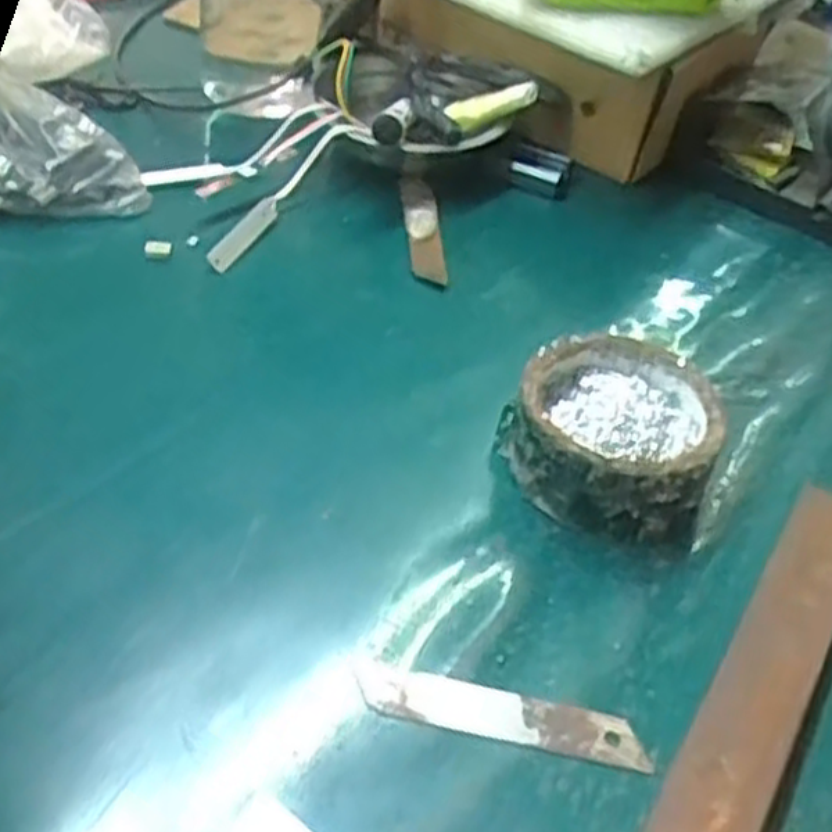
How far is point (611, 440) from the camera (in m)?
0.41
